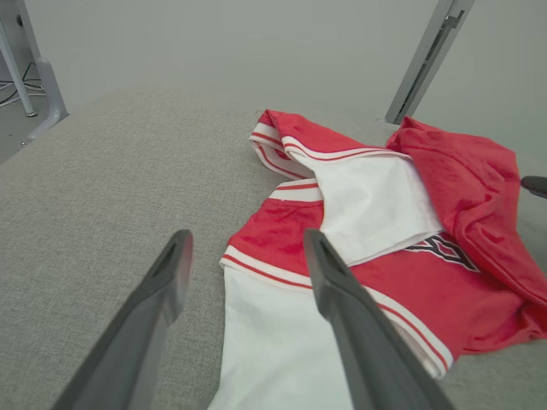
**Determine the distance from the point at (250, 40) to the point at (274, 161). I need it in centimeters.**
53cm

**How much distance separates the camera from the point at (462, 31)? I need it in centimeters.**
64cm

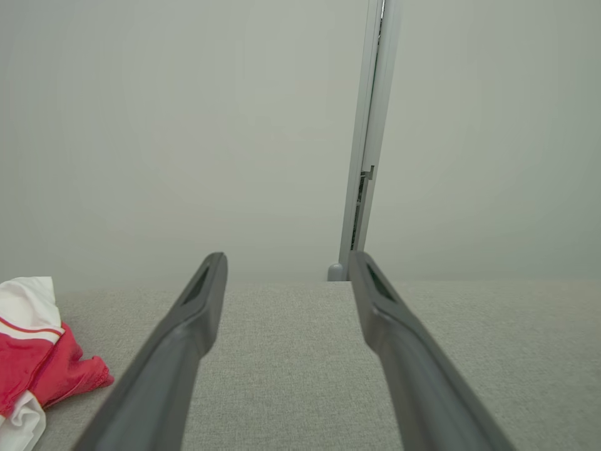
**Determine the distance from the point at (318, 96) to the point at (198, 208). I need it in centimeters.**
38cm

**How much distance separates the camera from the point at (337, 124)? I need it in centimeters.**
72cm

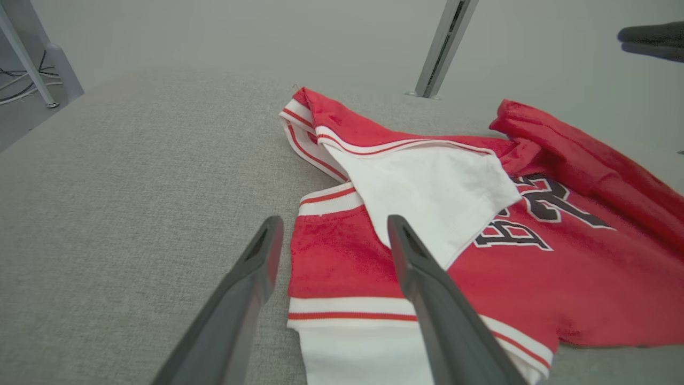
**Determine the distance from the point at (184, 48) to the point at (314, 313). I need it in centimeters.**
77cm

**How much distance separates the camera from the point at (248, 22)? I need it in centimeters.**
60cm

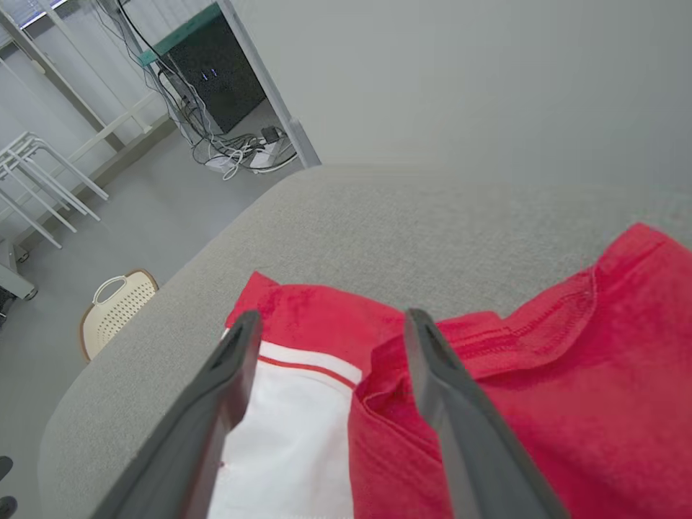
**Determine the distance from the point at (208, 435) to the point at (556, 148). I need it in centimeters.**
67cm

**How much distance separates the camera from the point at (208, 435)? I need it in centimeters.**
7cm

